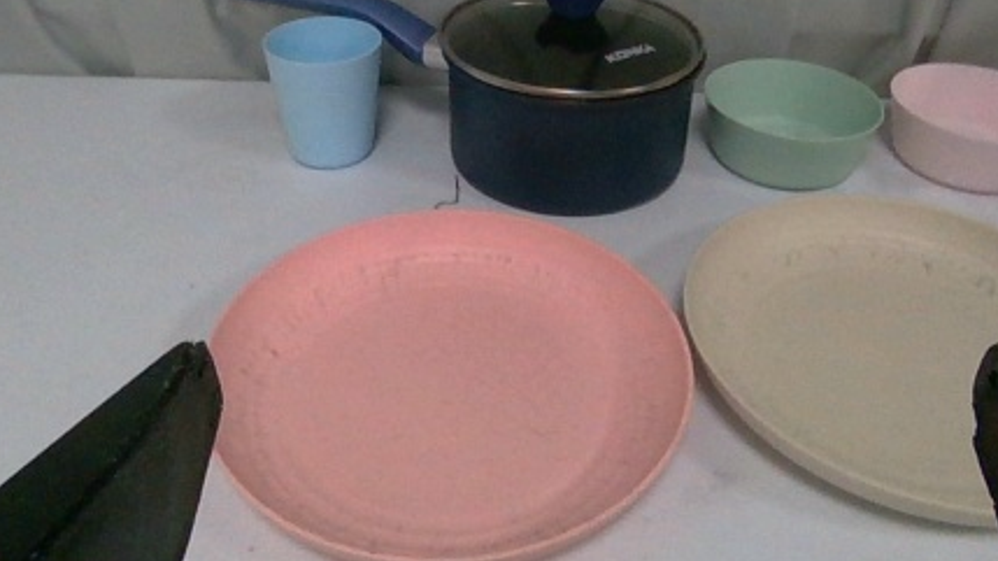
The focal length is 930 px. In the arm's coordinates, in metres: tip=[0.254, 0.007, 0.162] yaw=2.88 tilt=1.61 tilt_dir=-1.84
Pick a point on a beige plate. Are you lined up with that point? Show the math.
Beige plate: at (924, 348)
Spot straight below the gripper: below the image
Offset right in the image ≈ 0.224 m
Offset up in the image ≈ 0.293 m
Image right, in the arm's axes = (cos(yaw), sin(yaw)) = (cos(2.88), sin(2.88)) = (-0.966, 0.259)
Image up, in the arm's axes = (-sin(yaw), cos(yaw)) = (-0.259, -0.966)
Move = offset right × image right + offset up × image up = 0.224 × (-0.966, 0.259) + 0.293 × (-0.259, -0.966) = (-0.292, -0.225) m
Target = tip + move = (0.254, 0.007) + (-0.292, -0.225) = (-0.038, -0.218) m
Distance to move = √((-0.292)² + (-0.225)²) = 0.369 m
Lined up (within 0.02 m)? 0.369 ≥ 0.02, so no
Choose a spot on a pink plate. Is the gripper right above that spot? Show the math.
Pink plate: at (452, 382)
Spot straight below the gripper: below the image
Offset right in the image ≈ -0.018 m
Offset up in the image ≈ 0.271 m
Image right, in the arm's axes = (cos(yaw), sin(yaw)) = (cos(2.88), sin(2.88)) = (-0.966, 0.259)
Image up, in the arm's axes = (-sin(yaw), cos(yaw)) = (-0.259, -0.966)
Move = offset right × image right + offset up × image up = -0.018 × (-0.966, 0.259) + 0.271 × (-0.259, -0.966) = (-0.053, -0.266) m
Target = tip + move = (0.254, 0.007) + (-0.053, -0.266) = (0.201, -0.259) m
Distance to move = √((-0.053)² + (-0.266)²) = 0.271 m
Lined up (within 0.02 m)? 0.271 ≥ 0.02, so no
